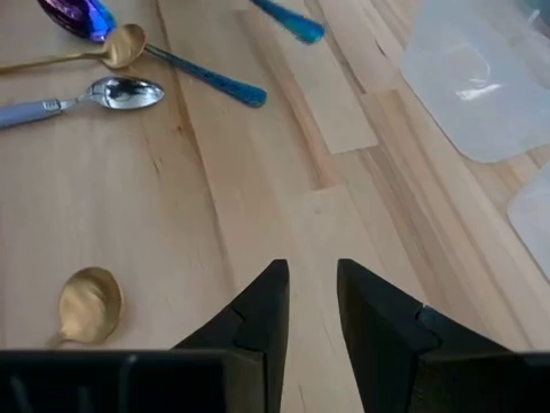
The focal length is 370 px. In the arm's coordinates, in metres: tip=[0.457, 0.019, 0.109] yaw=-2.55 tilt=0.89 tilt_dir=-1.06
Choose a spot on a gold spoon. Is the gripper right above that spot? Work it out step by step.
Gold spoon: at (91, 302)
Where the gripper would land: (282, 346)
Gap right in the image ≈ -0.103 m
Gap up in the image ≈ 0.017 m
Image right, in the arm's axes = (cos(yaw), sin(yaw)) = (cos(-2.55), sin(-2.55)) = (-0.830, -0.558)
Image up, in the arm's axes = (-sin(yaw), cos(yaw)) = (0.558, -0.830)
Move = gap right * image right + gap up * image up = -0.103 * (-0.830, -0.558) + 0.017 * (0.558, -0.830) = (0.095, 0.043) m
Target = tip + move = (0.457, 0.019) + (0.095, 0.043) = (0.552, 0.062) m
Length of the move = sqrt(0.095^2 + 0.043^2) = 0.104 m
Lined up (within 0.02 m)? 0.104 >= 0.02, so no
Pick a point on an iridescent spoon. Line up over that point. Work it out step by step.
Iridescent spoon: at (83, 16)
Where the gripper would land: (282, 346)
Gap right in the image ≈ -0.156 m
Gap up in the image ≈ 0.230 m
Image right, in the arm's axes = (cos(yaw), sin(yaw)) = (cos(-2.55), sin(-2.55)) = (-0.830, -0.558)
Image up, in the arm's axes = (-sin(yaw), cos(yaw)) = (0.558, -0.830)
Move = gap right * image right + gap up * image up = -0.156 * (-0.830, -0.558) + 0.230 * (0.558, -0.830) = (0.258, -0.104) m
Target = tip + move = (0.457, 0.019) + (0.258, -0.104) = (0.715, -0.085) m
Length of the move = sqrt(0.258^2 + (-0.104)^2) = 0.278 m
Lined up already (within 0.02 m)? 0.278 >= 0.02, so no
